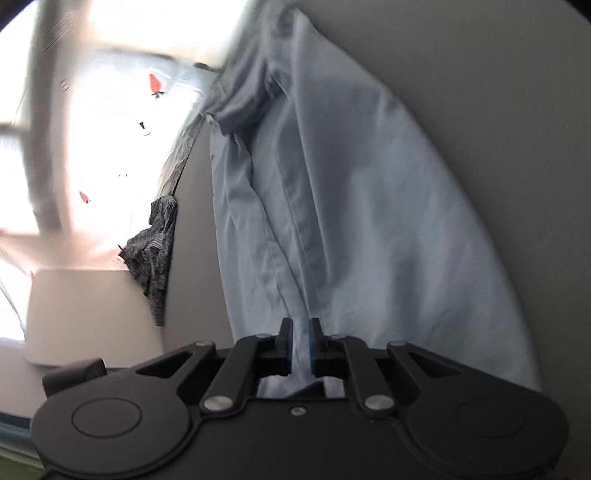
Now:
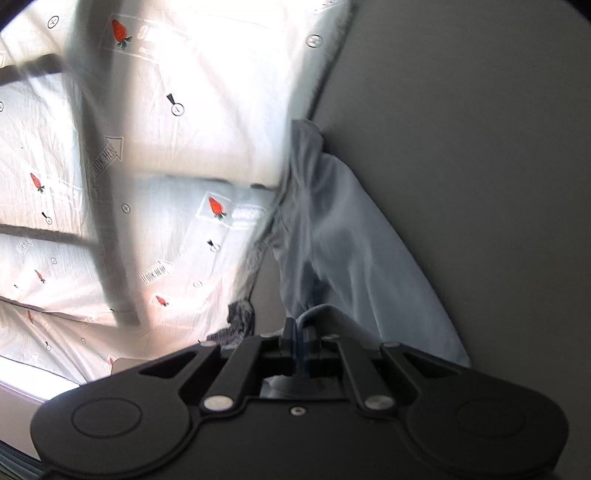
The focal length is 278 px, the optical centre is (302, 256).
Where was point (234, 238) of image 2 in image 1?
[167, 121]
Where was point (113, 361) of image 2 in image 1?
[33, 274]
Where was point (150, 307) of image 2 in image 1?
[72, 206]
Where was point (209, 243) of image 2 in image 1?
[141, 124]
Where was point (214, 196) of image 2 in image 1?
[155, 73]
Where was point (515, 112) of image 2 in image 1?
out of view
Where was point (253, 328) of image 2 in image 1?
[175, 221]
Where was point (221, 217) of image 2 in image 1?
[157, 96]
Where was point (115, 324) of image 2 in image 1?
[36, 231]
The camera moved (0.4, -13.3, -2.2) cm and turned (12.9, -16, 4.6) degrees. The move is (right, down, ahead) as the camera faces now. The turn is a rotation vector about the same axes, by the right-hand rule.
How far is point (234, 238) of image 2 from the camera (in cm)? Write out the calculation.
In image 1: (167, 121)
Lens distortion: too large to triangulate
Estimated depth ≈ 78.9 cm
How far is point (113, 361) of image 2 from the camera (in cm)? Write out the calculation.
In image 1: (33, 274)
Lens distortion: too large to triangulate
Estimated depth ≈ 96.0 cm
